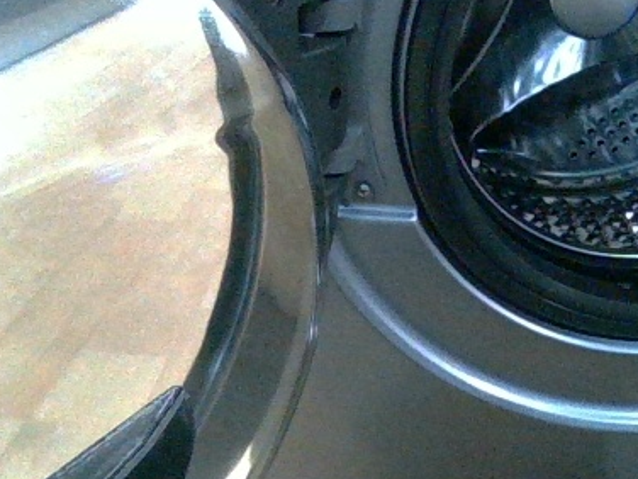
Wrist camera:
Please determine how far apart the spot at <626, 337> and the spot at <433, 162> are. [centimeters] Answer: Just about 20.4 cm.
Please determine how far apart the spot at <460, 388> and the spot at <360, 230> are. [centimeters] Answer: Just about 15.4 cm.
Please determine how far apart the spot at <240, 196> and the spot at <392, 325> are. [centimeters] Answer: Just about 20.9 cm.
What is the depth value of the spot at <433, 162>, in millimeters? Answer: Looks like 444 mm.
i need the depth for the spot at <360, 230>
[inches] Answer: Close to 18.4 in.
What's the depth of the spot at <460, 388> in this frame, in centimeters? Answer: Maybe 51.5 cm.
